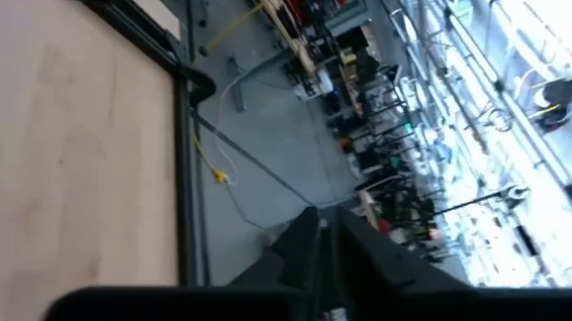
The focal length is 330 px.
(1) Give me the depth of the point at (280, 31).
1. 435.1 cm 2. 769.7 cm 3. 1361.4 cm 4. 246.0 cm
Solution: 4
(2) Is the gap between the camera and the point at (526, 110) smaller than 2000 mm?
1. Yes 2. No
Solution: 2
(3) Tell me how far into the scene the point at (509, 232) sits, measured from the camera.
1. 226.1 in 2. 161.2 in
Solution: 2
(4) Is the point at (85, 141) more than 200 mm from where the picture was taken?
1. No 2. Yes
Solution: 2
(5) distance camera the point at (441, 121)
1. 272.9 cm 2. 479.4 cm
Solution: 2
